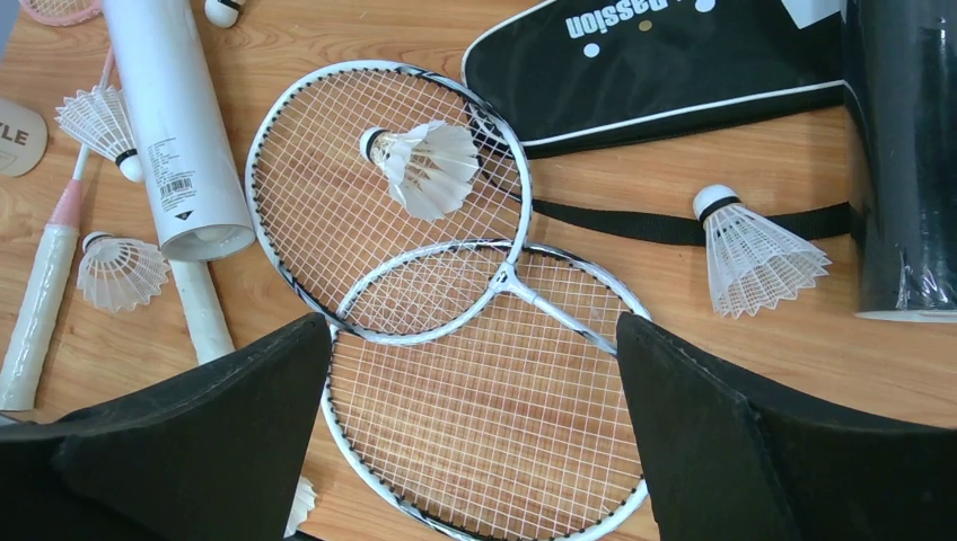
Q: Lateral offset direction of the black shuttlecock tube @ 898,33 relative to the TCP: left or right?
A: Right
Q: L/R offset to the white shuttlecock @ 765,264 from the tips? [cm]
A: Right: 16.7 centimeters
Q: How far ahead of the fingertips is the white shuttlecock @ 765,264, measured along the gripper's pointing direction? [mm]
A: 91 millimeters
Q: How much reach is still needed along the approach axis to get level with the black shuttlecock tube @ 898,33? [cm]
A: 17.7 centimeters
